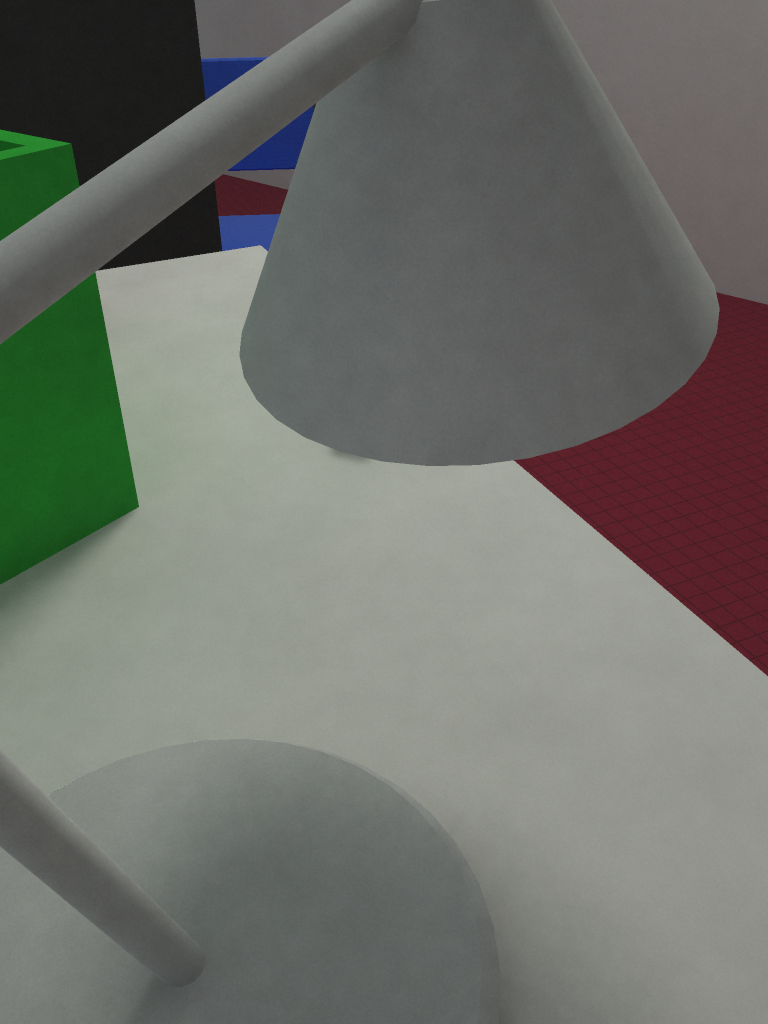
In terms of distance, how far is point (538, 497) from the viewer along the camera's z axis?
1.550 feet

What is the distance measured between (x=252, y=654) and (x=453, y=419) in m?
0.181

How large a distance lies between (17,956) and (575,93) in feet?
0.846

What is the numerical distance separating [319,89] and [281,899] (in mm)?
206

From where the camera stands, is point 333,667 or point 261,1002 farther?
point 333,667

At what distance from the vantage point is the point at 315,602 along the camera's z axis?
0.406 m

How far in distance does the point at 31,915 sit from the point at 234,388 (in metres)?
0.368

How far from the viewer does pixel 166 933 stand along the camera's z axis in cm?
23.0

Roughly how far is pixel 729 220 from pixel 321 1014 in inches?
132.68

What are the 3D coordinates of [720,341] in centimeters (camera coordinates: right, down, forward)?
(104.2, -52.8, 298.5)

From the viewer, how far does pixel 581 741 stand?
33.8cm

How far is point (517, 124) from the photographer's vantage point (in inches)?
8.46

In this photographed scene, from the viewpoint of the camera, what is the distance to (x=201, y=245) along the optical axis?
0.968 metres

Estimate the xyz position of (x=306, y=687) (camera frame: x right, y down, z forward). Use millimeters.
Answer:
(-29, 66, 363)

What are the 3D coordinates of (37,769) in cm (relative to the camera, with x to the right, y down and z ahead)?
(-11.9, 8.9, 33.1)

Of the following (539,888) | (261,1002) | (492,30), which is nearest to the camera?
(492,30)

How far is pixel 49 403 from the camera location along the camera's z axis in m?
0.411

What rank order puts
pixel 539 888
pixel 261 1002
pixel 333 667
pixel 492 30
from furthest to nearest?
pixel 333 667 > pixel 539 888 > pixel 261 1002 > pixel 492 30

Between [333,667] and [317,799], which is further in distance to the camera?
[333,667]

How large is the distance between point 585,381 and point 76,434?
27.0 centimetres

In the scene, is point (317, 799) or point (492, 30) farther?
point (317, 799)

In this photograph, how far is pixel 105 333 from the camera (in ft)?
1.385

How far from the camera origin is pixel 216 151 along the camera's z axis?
6.67 inches
